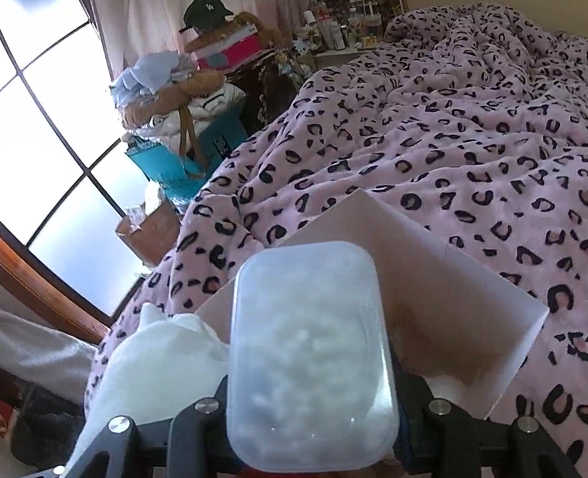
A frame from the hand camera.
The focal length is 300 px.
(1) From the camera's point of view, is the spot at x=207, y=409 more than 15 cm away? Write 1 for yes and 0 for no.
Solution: 0
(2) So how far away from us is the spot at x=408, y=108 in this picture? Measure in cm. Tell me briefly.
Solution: The camera is separated from the spot at x=408, y=108 by 58.4 cm.
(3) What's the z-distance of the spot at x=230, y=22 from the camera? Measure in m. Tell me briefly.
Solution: The spot at x=230, y=22 appears at a camera distance of 1.030 m.
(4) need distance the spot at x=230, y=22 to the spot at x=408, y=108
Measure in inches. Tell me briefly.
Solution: Straight-line distance, the spot at x=230, y=22 to the spot at x=408, y=108: 36.7 in.
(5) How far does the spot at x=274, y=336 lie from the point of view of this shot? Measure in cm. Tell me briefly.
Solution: From the lens, the spot at x=274, y=336 is about 7.4 cm away.
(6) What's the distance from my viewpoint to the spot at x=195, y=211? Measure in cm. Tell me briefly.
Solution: The spot at x=195, y=211 has a depth from the camera of 47.8 cm.
